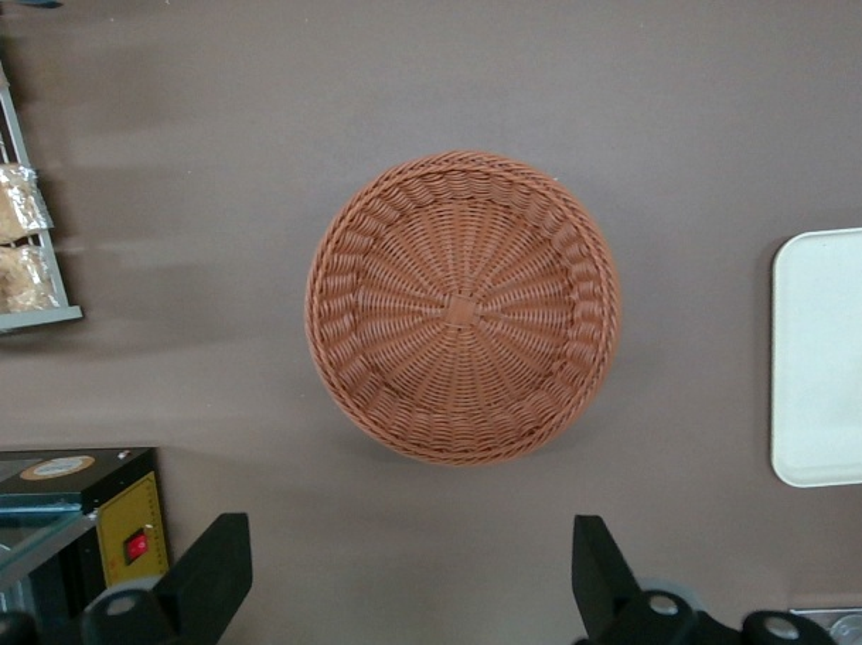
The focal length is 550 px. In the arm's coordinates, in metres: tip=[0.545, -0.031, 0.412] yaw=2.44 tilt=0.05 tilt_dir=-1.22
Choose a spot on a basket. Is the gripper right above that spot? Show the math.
Basket: pixel (463, 306)
Going straight down, the gripper lands at: (459, 343)
Error right in the image: about 0.004 m
Error up in the image: about 0.037 m
Image right, in the arm's axes = (cos(yaw), sin(yaw)) = (cos(2.44), sin(2.44)) = (-0.764, 0.645)
Image up, in the arm's axes = (-sin(yaw), cos(yaw)) = (-0.645, -0.764)
Move = error right * image right + error up * image up = 0.004 * (-0.764, 0.645) + 0.037 * (-0.645, -0.764) = (-0.027, -0.026) m
Target = tip + move = (0.545, -0.031) + (-0.027, -0.026) = (0.518, -0.057) m
Length of the move = sqrt((-0.027)^2 + (-0.026)^2) = 0.037 m
Lined up (within 0.02 m)? 0.037 >= 0.02, so no
